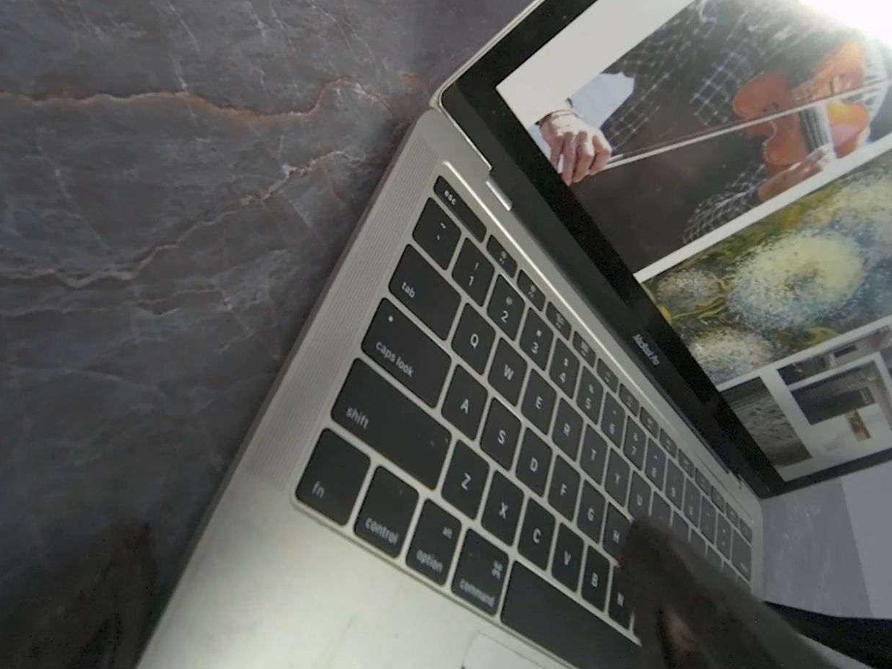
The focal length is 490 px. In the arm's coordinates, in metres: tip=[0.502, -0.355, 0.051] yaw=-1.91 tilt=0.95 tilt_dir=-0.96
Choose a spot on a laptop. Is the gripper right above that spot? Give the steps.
Laptop: pixel (314, 618)
Going straight down, the gripper lands at: (308, 526)
Offset right in the image: about 0.002 m
Offset up in the image: about -0.018 m
Image right, in the arm's axes = (cos(yaw), sin(yaw)) = (cos(-1.91), sin(-1.91)) = (-0.333, -0.943)
Image up, in the arm's axes = (-sin(yaw), cos(yaw)) = (0.943, -0.333)
Move = offset right * image right + offset up * image up = 0.002 * (-0.333, -0.943) + (-0.018) * (0.943, -0.333) = (-0.018, 0.004) m
Target = tip + move = (0.502, -0.355) + (-0.018, 0.004) = (0.484, -0.351) m
Length of the move = sqrt((-0.018)^2 + 0.004^2) = 0.018 m
Lined up (within 0.02 m)? 0.018 < 0.02, so yes
